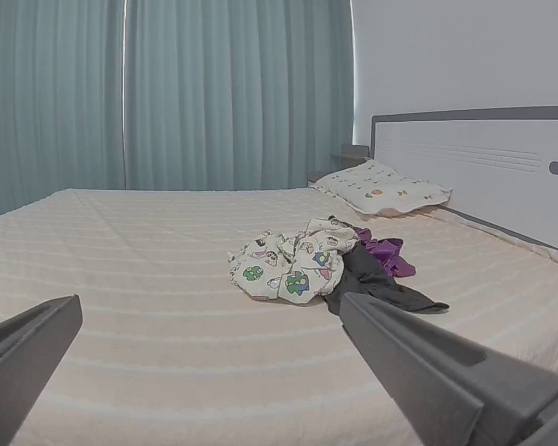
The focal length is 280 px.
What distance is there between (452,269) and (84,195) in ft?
5.467

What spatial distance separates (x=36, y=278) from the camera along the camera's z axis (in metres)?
0.539

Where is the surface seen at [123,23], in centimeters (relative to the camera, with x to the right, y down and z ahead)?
(-102.3, -136.2, 142.7)

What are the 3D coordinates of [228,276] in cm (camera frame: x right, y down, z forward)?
(-12.2, 13.5, 70.6)

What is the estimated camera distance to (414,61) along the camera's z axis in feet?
4.365

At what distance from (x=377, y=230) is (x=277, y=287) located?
0.599 metres

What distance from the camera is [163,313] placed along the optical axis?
21.04 inches

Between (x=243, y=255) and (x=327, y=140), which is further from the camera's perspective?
(x=327, y=140)

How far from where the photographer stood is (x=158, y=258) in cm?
75.3

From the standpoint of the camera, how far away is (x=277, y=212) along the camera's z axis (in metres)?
1.281

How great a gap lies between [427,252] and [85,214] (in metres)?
1.283

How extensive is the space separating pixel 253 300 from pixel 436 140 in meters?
1.159

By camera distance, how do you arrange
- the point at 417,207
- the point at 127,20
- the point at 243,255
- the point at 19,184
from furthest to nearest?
1. the point at 19,184
2. the point at 127,20
3. the point at 417,207
4. the point at 243,255

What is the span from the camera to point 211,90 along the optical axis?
1.755 metres

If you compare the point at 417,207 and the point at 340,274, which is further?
the point at 417,207

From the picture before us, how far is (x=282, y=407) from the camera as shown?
37.4 centimetres

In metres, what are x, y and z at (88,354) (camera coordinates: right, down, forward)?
(-0.292, 0.232, 0.387)

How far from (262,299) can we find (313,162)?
1.659m

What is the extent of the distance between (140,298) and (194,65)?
1.678m

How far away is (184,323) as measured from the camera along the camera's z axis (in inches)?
20.37

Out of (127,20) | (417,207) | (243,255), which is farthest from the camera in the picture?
(127,20)

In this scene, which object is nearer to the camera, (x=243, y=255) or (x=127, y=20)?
(x=243, y=255)

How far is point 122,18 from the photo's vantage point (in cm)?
141.4
